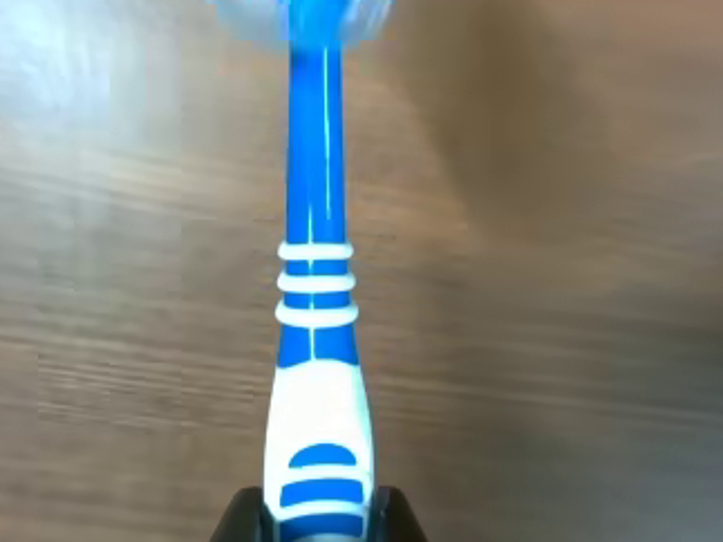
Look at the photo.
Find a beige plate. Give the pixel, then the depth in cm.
not in frame
I want to know how far the toothbrush seen at (x=314, y=287) is from the camera.
about 8.5 centimeters
